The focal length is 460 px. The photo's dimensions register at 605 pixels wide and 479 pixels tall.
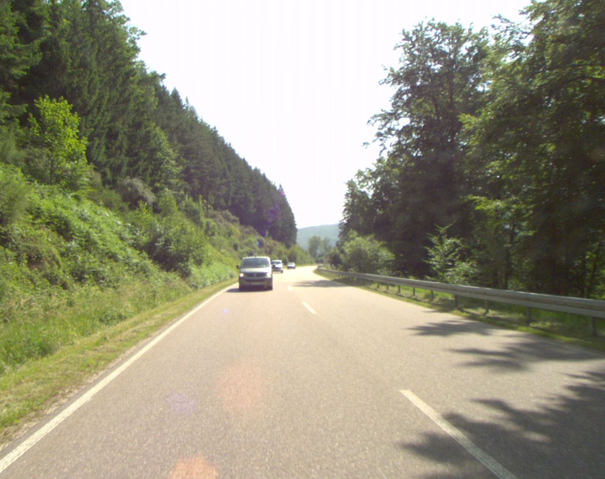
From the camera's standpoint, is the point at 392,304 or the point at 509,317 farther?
the point at 392,304

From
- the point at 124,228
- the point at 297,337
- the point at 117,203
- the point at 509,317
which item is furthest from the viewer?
the point at 117,203

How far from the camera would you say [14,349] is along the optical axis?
7.80 meters

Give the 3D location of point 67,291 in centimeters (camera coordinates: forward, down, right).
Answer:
(1604, 193, -882)

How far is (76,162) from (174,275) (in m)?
13.0

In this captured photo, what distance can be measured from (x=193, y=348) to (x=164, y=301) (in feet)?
38.9

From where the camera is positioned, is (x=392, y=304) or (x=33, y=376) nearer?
(x=33, y=376)

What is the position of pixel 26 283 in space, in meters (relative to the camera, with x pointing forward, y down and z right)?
(13.92, 1.42, -9.06)

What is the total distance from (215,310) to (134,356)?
7.67 m

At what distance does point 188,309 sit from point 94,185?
19.6 m

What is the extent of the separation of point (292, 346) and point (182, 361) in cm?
223

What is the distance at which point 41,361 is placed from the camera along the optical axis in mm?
8169

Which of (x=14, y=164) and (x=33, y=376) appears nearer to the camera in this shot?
(x=33, y=376)

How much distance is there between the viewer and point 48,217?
1938cm

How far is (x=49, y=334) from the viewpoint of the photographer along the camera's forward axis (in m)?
9.41

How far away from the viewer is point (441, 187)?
5230cm

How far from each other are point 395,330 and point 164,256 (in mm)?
21672

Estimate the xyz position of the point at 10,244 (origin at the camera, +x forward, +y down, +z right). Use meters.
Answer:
(14.76, 0.17, -10.18)

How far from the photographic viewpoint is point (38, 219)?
19.5 meters

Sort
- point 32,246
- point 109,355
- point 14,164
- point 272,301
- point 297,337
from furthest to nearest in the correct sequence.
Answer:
point 14,164
point 272,301
point 32,246
point 297,337
point 109,355

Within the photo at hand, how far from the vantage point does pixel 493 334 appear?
1045 cm

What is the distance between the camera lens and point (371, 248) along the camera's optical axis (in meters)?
66.0

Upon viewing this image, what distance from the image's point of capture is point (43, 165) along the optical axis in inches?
1045
